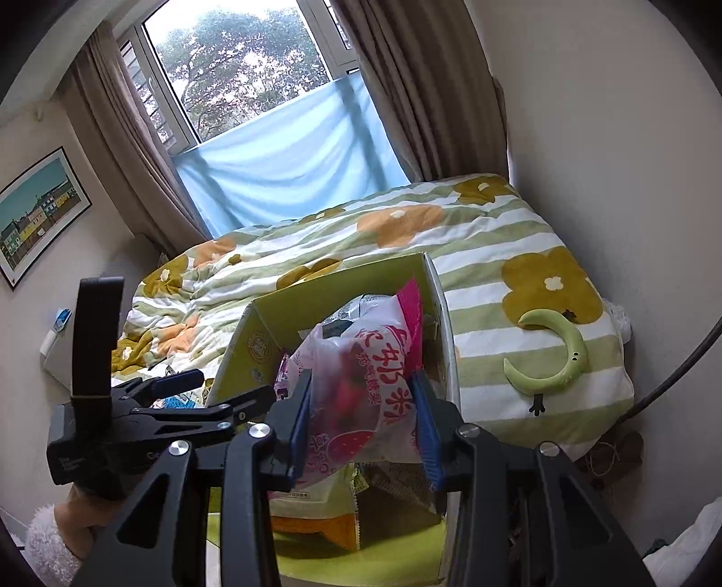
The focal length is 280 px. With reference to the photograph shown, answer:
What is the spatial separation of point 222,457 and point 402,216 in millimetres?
915

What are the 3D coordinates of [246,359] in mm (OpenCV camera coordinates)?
(-150, 66, 332)

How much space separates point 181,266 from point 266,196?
0.63 meters

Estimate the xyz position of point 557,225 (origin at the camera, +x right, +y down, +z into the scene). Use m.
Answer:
(0.715, -0.302, 0.799)

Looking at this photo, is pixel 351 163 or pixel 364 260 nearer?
pixel 364 260

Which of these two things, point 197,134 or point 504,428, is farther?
point 197,134

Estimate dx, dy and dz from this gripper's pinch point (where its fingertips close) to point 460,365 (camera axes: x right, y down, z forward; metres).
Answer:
(0.197, 0.080, 0.400)

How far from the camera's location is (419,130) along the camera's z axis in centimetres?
103.7

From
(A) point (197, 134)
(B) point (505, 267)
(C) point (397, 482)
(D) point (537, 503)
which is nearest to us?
(D) point (537, 503)

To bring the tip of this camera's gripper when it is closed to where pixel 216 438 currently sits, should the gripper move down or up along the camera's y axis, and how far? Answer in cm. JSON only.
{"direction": "down", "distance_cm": 2.8}

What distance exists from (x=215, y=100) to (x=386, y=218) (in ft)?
4.00

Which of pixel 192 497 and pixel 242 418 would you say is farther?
pixel 242 418

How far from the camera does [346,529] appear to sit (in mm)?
170

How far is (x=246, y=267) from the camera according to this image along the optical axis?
1063mm

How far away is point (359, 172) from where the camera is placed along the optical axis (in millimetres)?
1361

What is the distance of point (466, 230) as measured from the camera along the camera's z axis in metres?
0.79

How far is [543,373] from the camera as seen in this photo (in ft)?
1.42

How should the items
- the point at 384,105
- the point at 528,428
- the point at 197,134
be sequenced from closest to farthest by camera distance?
the point at 528,428 → the point at 384,105 → the point at 197,134

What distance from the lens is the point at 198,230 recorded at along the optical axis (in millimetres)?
1412

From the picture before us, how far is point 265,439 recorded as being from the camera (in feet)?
0.24

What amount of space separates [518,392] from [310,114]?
4.736 ft

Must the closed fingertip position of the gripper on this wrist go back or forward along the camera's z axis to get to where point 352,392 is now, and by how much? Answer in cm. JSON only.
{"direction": "back", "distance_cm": 1.9}

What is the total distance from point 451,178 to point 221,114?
1266 millimetres

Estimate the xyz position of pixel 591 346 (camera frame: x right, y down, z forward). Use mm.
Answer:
(463, 77, 414)

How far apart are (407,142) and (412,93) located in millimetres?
240

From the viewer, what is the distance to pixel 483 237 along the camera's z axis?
0.75 metres

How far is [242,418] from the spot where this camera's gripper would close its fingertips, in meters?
0.08
